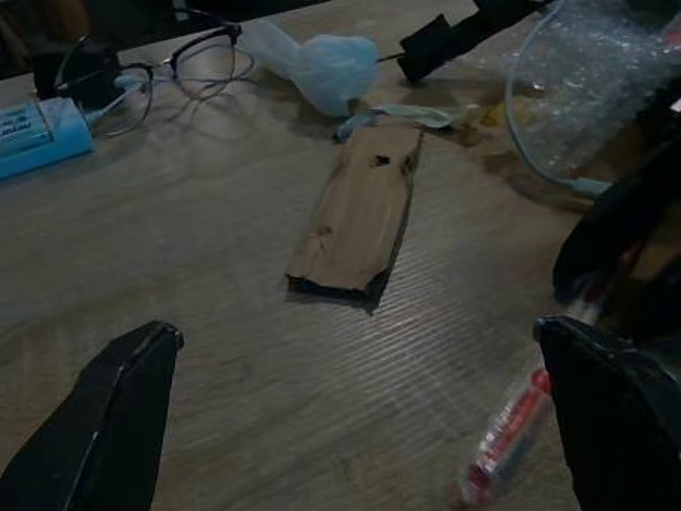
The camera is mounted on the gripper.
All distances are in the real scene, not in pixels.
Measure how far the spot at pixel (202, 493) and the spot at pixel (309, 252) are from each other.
Around 12.4 cm, point to point.
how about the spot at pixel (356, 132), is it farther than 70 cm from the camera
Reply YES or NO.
NO
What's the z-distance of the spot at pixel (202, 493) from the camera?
It's 20.0 cm away.
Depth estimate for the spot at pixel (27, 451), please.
7.2 cm, roughly.
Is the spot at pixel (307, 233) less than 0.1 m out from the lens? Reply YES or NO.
NO
